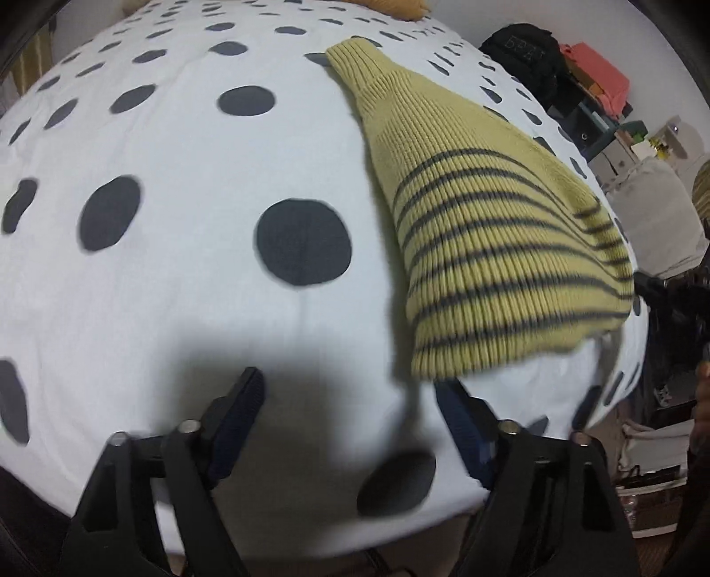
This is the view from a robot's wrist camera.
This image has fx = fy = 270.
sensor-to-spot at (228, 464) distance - 2.7 inches
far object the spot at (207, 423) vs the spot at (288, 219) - The spot at (288, 219)
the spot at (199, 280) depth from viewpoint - 4.7 inches
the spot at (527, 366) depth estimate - 6.4 inches
